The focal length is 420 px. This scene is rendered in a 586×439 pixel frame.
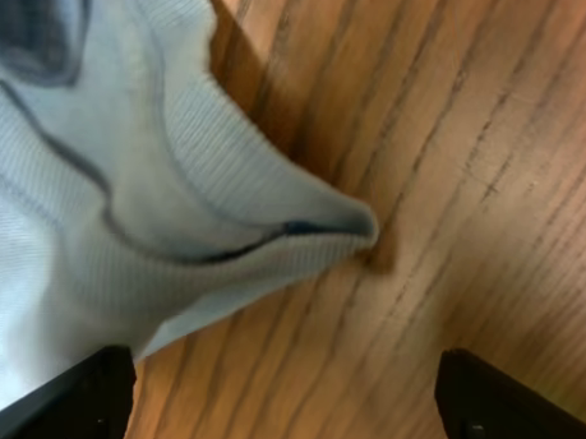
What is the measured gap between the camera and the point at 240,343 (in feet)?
0.406

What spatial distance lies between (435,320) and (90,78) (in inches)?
4.43

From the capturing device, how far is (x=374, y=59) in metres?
0.096

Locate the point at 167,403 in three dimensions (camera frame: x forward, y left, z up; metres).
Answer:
(0.132, 0.040, -0.059)

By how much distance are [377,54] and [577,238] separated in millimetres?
74

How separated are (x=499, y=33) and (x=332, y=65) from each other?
0.038m

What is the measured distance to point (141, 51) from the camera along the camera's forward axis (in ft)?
0.312

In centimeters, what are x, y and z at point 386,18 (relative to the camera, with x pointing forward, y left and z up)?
(9.3, -2.1, 4.5)

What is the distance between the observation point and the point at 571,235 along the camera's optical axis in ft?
0.368

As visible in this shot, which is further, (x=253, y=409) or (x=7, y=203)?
(x=253, y=409)

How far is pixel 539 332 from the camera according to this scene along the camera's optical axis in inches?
4.85

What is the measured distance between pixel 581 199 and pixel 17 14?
0.472 ft

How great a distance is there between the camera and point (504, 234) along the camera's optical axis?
0.367ft

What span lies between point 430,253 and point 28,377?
0.124m

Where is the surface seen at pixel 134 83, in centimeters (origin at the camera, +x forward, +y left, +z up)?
(9.8, 3.8, 3.2)

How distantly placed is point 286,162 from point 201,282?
0.039 m

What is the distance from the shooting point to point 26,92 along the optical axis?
0.320ft

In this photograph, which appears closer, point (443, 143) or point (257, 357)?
point (443, 143)

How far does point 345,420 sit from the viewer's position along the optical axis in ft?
0.441

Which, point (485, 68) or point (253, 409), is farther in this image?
point (253, 409)

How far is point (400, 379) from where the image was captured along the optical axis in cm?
12.9
